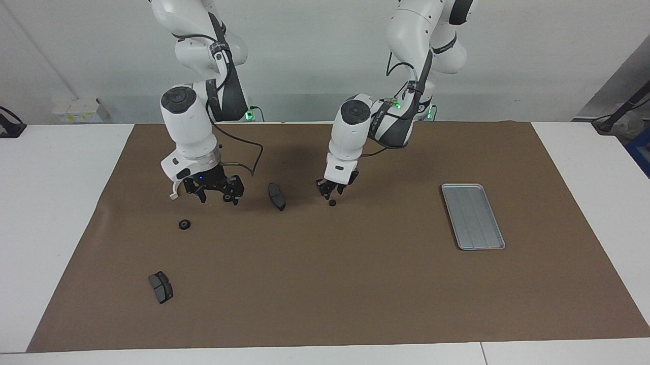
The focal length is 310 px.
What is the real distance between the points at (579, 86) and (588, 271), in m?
1.580
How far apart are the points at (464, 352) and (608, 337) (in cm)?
38.8
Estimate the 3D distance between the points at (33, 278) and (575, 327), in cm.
147.5
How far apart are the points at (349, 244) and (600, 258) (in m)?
0.751
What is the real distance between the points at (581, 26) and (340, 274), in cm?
183.3
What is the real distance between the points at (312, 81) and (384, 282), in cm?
132.3
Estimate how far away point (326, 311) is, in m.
0.827
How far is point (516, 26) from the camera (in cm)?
161.8
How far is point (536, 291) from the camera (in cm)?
87.0
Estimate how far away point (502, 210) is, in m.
1.019
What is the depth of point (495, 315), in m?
0.828
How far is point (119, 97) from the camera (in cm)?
185.1
